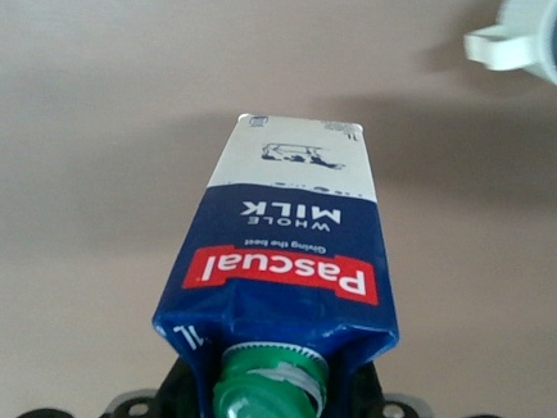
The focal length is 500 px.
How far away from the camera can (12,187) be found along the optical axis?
0.470 metres

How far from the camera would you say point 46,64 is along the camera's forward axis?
41.9 centimetres

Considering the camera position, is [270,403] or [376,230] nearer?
[270,403]

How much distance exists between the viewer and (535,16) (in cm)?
29.7

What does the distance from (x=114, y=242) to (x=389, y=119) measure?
0.920ft

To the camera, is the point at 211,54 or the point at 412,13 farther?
the point at 211,54

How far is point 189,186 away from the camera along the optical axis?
17.78 inches

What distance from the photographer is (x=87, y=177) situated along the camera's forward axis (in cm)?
45.8

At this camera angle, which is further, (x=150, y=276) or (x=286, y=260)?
(x=150, y=276)

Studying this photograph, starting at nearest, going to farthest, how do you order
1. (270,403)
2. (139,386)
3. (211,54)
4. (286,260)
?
(270,403) < (286,260) < (211,54) < (139,386)

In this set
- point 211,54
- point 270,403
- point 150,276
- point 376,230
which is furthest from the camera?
point 150,276

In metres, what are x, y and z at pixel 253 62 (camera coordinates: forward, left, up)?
(0.401, 0.020, 0.119)

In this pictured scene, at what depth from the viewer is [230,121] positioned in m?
0.423

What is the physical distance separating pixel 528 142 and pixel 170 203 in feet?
1.041

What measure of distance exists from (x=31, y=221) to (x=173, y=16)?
0.240 metres

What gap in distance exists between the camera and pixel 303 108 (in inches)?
16.22

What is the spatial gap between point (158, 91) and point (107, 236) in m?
0.153

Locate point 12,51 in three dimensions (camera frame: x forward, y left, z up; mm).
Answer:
(417, 219, 130)

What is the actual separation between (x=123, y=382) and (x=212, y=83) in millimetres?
348

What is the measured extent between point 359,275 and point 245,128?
0.468 ft

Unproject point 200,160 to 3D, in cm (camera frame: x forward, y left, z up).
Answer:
(44.0, 6.7, 4.2)

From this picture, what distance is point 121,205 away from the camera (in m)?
0.467

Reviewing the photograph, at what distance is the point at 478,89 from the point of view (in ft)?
1.280
